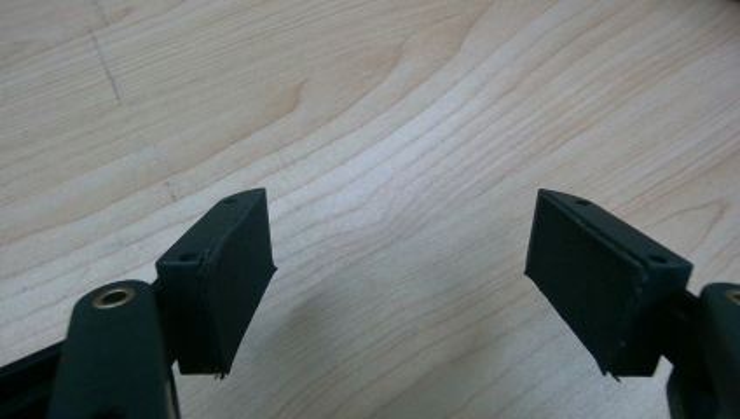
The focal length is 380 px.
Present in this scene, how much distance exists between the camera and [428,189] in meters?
0.14

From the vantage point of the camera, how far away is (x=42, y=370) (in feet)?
0.19

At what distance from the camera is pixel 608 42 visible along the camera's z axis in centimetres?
17.8

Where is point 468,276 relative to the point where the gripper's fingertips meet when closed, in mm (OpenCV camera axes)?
(22, 14, 7)

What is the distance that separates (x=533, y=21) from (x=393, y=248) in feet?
0.46

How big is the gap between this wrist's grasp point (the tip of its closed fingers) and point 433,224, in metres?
0.02

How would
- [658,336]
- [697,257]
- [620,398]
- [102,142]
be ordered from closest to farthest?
[658,336], [620,398], [697,257], [102,142]

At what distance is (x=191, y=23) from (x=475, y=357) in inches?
7.63

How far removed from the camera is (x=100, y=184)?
13.7cm

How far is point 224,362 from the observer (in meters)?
0.07

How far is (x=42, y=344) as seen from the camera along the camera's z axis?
109 mm

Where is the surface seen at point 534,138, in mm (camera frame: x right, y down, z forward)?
(65, -28, 148)

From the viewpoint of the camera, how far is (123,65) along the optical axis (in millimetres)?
169

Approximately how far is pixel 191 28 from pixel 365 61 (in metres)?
0.09

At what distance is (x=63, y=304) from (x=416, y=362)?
0.356 feet

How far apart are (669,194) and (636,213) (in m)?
0.02

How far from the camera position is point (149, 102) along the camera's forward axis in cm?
15.8

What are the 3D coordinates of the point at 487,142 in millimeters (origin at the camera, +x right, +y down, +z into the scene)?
(46, -26, 147)

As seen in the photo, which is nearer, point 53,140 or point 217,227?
point 217,227

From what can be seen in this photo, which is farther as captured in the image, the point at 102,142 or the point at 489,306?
the point at 102,142

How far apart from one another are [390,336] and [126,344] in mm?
73

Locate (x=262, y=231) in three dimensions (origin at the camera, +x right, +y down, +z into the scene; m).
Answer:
(-0.026, 0.005, 0.090)

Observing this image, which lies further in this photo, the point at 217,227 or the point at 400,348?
the point at 400,348

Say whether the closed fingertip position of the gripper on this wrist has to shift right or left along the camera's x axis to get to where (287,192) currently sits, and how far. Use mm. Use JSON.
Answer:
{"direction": "left", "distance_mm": 39}

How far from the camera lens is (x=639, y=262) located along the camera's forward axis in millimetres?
65

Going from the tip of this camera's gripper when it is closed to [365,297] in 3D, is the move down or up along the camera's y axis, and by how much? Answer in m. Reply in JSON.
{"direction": "down", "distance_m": 0.020}

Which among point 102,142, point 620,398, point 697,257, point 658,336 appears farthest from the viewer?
point 102,142
